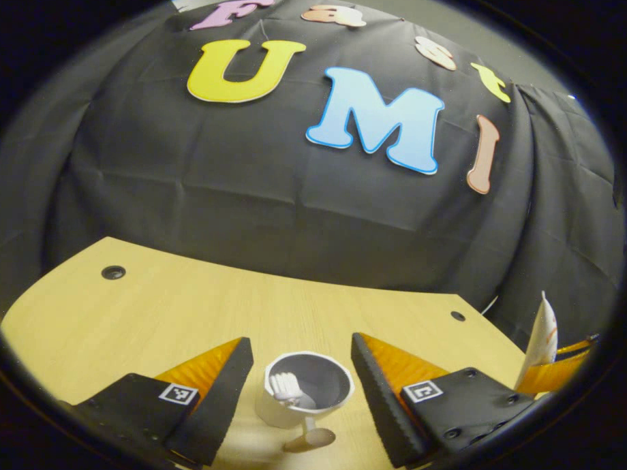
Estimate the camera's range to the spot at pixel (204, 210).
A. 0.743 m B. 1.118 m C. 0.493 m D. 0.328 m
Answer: C
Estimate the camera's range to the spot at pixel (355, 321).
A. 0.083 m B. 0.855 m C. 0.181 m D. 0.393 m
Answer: D
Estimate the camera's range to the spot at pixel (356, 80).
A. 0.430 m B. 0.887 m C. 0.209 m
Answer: A
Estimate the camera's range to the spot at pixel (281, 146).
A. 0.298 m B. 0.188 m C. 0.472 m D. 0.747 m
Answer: C
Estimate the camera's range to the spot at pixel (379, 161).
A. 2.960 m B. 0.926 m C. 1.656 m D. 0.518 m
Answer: D
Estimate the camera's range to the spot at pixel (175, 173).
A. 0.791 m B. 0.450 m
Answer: B
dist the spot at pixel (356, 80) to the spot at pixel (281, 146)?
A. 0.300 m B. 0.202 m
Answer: A
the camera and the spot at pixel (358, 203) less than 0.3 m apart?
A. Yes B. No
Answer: B
